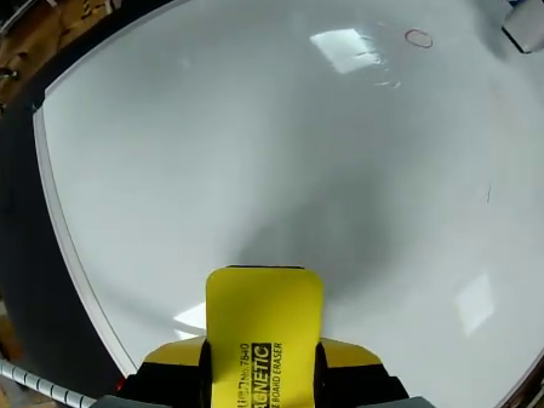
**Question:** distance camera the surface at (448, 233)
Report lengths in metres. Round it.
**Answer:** ~0.16 metres

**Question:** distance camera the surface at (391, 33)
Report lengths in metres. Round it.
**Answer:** ~0.19 metres

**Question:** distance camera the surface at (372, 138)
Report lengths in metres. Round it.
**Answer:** ~0.17 metres

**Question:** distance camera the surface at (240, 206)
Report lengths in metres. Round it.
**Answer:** ~0.16 metres

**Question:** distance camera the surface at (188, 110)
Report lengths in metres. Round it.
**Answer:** ~0.17 metres

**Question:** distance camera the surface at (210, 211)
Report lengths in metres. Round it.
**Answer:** ~0.16 metres

